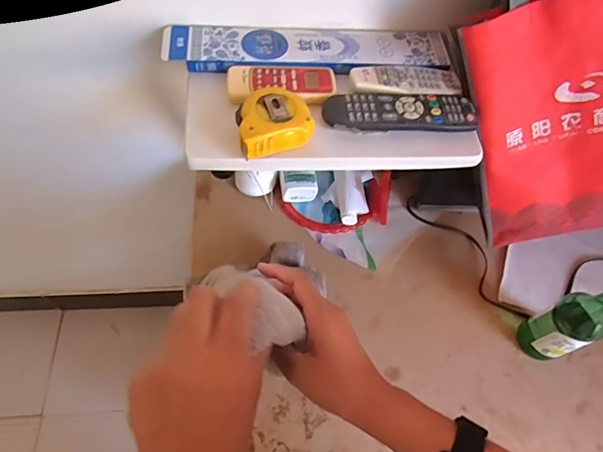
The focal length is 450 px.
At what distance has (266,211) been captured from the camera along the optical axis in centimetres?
74.2

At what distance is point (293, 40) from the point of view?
1.902ft

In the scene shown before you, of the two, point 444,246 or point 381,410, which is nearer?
point 381,410

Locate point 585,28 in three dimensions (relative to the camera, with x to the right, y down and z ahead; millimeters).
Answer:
(315, -219, 497)

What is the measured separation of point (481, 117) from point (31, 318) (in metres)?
1.43

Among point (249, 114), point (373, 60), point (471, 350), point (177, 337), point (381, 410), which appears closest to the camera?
point (177, 337)

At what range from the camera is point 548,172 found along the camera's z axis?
59.1 cm

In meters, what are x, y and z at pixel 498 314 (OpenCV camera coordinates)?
(0.307, 0.137, 0.695)

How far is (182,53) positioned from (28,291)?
111.5cm

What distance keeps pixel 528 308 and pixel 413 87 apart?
40.8cm

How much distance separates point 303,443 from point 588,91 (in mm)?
558

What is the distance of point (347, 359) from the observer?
0.36 metres

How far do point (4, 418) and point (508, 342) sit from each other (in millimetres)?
1454

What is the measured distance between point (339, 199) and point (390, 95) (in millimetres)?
230

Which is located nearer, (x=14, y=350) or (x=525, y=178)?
(x=525, y=178)

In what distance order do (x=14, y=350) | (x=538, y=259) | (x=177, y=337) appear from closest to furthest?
(x=177, y=337), (x=538, y=259), (x=14, y=350)

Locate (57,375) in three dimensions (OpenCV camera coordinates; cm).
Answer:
(-74.1, 45.6, 135.8)

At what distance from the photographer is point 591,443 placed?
0.61 metres

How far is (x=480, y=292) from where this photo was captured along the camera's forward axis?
2.330 ft

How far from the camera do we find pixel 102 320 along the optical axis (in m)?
1.43

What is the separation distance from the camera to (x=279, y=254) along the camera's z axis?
0.63m

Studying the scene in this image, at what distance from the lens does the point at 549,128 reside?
0.57 m

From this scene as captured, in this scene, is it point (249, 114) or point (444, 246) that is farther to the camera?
point (444, 246)
